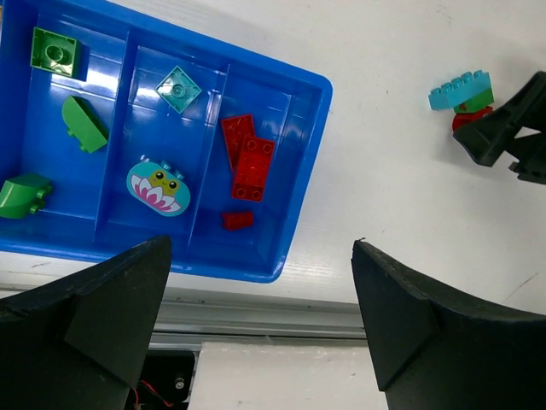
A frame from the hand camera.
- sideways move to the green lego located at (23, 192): 0.207 meters left
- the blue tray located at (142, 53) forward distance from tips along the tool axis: 0.228 meters
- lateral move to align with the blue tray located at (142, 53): 0.119 meters left
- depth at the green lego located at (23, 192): 0.282 meters
